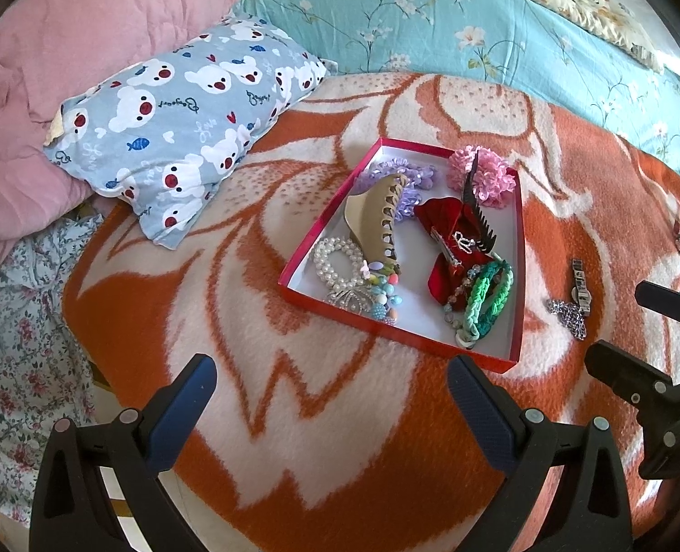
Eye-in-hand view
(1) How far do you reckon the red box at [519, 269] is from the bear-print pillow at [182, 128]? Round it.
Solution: 0.44 m
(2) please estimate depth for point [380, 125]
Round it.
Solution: 0.44 m
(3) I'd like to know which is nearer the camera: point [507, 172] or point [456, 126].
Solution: point [507, 172]
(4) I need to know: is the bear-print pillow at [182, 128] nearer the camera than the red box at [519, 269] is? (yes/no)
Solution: no
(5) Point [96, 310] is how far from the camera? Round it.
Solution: 0.28 m
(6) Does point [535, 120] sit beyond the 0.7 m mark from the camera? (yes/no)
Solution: no
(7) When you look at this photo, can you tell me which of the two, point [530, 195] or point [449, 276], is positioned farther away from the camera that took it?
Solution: point [530, 195]
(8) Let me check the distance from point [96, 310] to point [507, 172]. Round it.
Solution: 0.61 m
